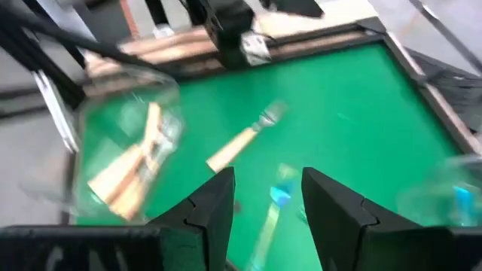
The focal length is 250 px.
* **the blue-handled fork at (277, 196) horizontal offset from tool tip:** Right by 2.0 inches
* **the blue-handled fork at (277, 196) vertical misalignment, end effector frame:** Down by 7.8 inches
